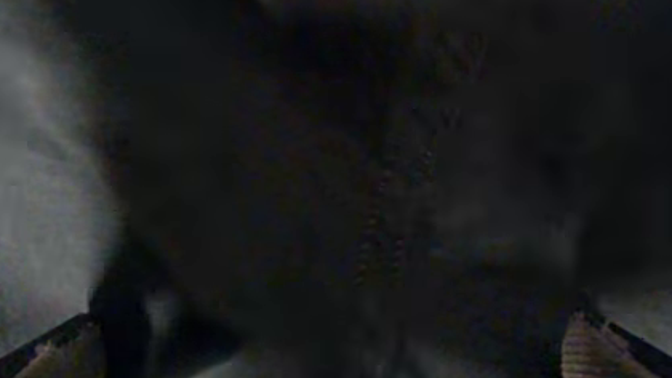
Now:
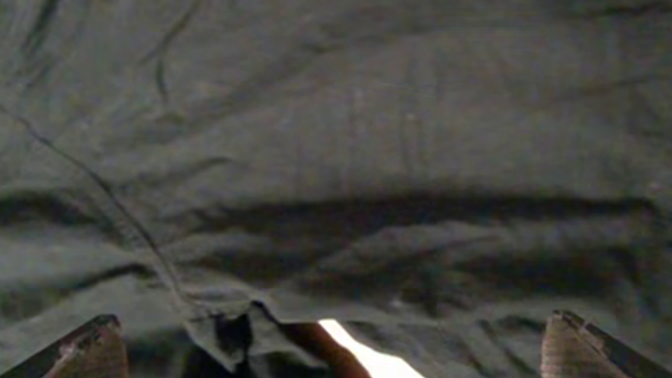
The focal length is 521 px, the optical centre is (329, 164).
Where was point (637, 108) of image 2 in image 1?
out of view
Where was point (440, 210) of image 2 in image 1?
out of view
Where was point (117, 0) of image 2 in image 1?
out of view
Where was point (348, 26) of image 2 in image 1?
out of view
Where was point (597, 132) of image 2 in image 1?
out of view
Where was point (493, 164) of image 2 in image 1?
out of view
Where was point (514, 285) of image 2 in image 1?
out of view
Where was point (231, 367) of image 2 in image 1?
out of view
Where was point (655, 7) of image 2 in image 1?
out of view
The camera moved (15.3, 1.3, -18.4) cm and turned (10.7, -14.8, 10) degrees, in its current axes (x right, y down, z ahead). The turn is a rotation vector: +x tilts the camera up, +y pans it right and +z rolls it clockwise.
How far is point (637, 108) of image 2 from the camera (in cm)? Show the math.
Same point in image 1: out of view, so can't triangulate
Estimated depth ≈ 21.3 cm
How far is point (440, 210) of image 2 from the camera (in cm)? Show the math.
Same point in image 1: out of view, so can't triangulate
Estimated depth ≈ 24.4 cm
